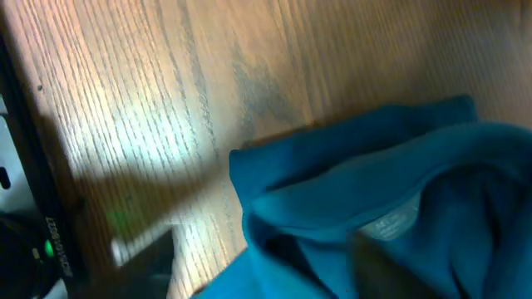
[request] What forward advance puts the fingertips level with the teal shirt seen at (374, 183) in centimetres? A rough figure will do.
[reply] Roughly 7 cm ahead of the tips.
[request] right of the claw: the teal shirt seen at (374, 183)? (Y/N)
[reply] Y
